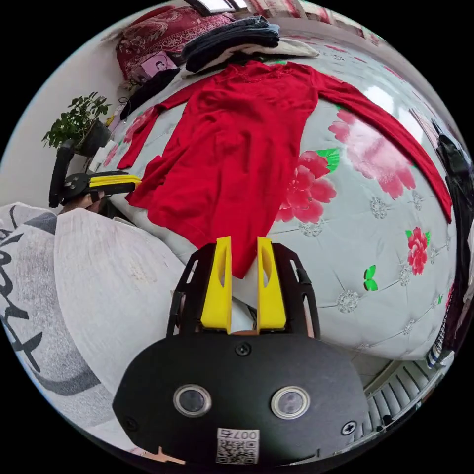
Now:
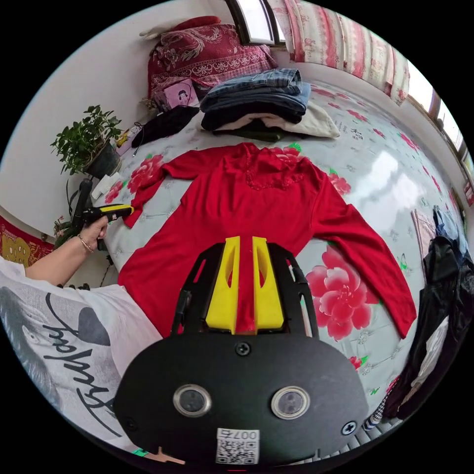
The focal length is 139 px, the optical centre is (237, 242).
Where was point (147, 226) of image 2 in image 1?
[147, 151]
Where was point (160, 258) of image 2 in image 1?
[162, 161]
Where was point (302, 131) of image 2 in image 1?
[283, 52]
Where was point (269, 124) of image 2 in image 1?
[250, 52]
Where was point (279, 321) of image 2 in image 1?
on the gripper
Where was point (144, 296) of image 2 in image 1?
[147, 207]
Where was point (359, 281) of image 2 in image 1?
[386, 138]
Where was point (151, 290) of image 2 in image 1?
[155, 194]
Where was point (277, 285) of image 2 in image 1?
on the gripper
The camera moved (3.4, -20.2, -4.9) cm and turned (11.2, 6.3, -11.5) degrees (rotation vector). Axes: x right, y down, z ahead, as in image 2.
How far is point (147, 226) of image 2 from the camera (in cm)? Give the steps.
Match in image 1: (147, 151)
Lens distortion: too large to triangulate
Depth by eye ≈ 37.0 cm
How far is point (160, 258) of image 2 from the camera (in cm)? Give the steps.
Match in image 1: (162, 161)
Lens distortion: too large to triangulate
Depth by eye ≈ 31.6 cm
